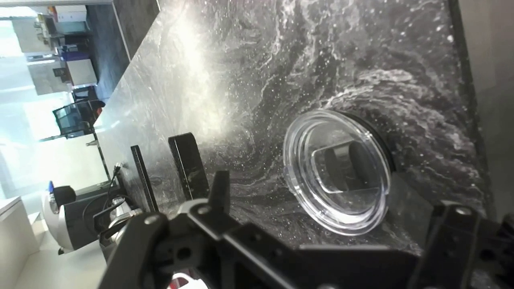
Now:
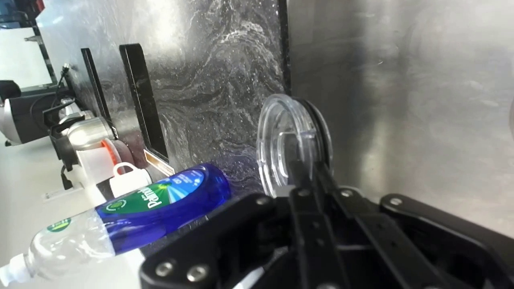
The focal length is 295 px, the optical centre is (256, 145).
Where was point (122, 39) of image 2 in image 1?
[171, 131]
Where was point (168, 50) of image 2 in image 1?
[229, 134]
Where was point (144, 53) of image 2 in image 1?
[198, 142]
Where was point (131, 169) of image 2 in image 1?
[185, 279]
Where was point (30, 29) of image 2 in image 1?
[91, 135]
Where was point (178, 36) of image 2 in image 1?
[242, 115]
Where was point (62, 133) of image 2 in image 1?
[111, 238]
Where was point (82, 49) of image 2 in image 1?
[131, 147]
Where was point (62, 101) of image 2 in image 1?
[114, 201]
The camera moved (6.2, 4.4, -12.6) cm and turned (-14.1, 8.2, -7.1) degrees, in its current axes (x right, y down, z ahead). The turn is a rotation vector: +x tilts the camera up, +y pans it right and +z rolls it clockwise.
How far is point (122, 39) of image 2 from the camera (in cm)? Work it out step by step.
Match in image 1: (171, 131)
Lens distortion: small
Corrected for the turn = (171, 131) rotated by (14.1, -8.2, 7.1) degrees = (125, 38)
Shift in x = 125 - 122 = 3 px, too small to triangulate
Depth ≈ 61.5 cm
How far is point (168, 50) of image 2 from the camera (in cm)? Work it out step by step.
Match in image 1: (229, 134)
Lens distortion: small
Corrected for the turn = (229, 134) rotated by (14.1, -8.2, 7.1) degrees = (190, 52)
Shift in x = 190 - 168 = 22 px
Pixels from centre = 190 - 256 = -66 px
Depth = (focal length * move right - pixels from centre * move ahead) / shift = (295 * 6.2 - (-66) * (-12.6)) / 22 = (1829 - 831.6) / 22 = 997.4 / 22 = 45.3 cm
